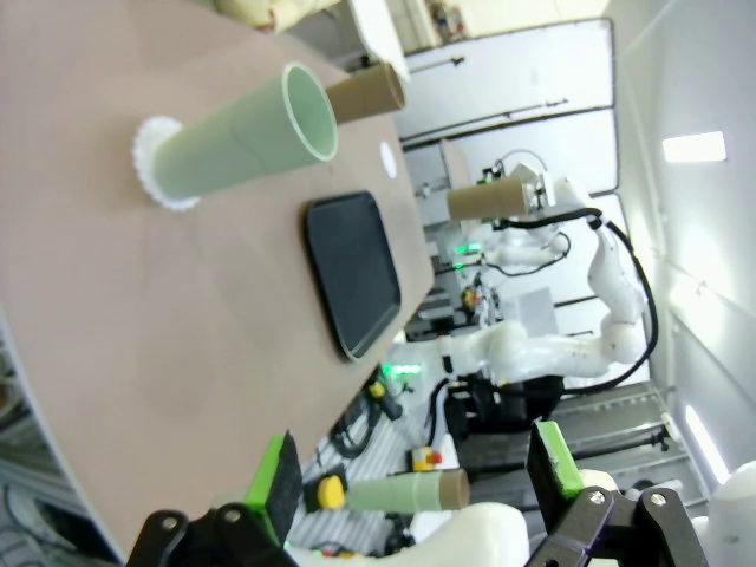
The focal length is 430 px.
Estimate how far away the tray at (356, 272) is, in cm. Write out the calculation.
Real span ≈ 26.2 cm
Edge pixels: (333, 197), (374, 343)
Span in pixels = √((374 - 333)² + (343 - 197)²) = 152 px
Depth = focal length · real span / span in pixels = 430 · 26.2 / 152 = 74.1 cm
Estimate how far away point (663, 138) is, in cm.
317.0
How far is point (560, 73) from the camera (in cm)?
346.7
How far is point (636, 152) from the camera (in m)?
3.824
